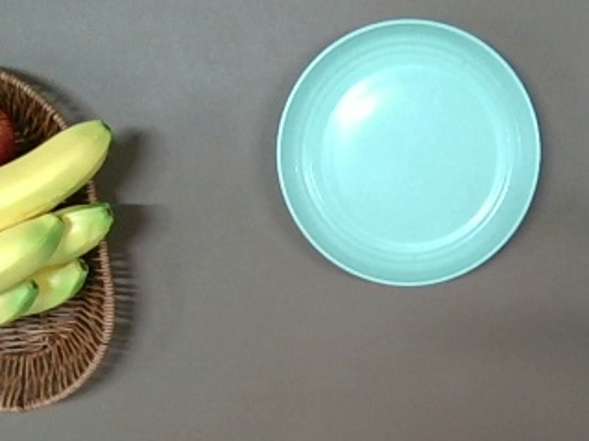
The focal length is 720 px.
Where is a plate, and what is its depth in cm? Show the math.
Position in the image: (408, 128)
Opposite edges: (408, 19), (408, 285)
Apparent span = 285 − 19 = 266 px
Real span ≈ 19.9 cm
Distance from the camera = focal length × real span ÷ apparent span = 720 × 19.9 ÷ 266 = 53.9 cm
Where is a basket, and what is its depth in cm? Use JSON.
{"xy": [26, 364], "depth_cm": 60.1}
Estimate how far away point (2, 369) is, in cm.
60.0
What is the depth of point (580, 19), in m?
0.54
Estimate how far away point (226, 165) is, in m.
0.57
